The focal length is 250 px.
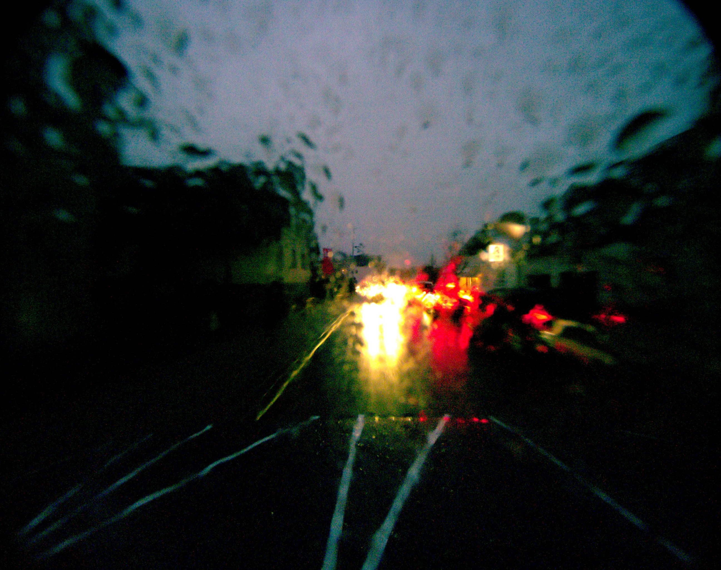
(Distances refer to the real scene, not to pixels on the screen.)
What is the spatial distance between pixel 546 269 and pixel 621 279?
4.70 meters

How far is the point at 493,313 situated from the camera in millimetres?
6263

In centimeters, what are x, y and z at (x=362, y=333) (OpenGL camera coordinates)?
(3, -155, -862)

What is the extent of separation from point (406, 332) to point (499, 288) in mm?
16751

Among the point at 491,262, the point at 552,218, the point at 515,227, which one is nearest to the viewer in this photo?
the point at 552,218

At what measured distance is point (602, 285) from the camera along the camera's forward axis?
12039 millimetres

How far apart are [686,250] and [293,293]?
17.3 meters

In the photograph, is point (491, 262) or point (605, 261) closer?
point (605, 261)

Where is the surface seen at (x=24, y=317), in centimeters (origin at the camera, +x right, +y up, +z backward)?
(-613, -55, -460)

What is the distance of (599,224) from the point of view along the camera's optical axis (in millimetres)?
13510

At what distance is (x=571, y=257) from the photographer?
558 inches

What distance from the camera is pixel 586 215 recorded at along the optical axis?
49.3 ft

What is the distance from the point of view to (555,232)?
657 inches

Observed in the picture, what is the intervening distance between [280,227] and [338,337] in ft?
23.0

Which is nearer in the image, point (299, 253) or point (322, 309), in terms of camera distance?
point (322, 309)

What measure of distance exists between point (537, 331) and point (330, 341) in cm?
508

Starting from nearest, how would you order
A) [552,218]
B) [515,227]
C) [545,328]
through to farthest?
[545,328] → [552,218] → [515,227]

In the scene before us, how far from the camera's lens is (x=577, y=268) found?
13.8 metres

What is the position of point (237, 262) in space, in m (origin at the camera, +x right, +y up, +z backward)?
(-5.97, 1.22, -12.18)

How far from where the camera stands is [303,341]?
23.8 ft

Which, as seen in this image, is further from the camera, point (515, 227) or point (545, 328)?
point (515, 227)

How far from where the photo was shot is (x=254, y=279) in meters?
12.2

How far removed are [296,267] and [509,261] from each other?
16.0m
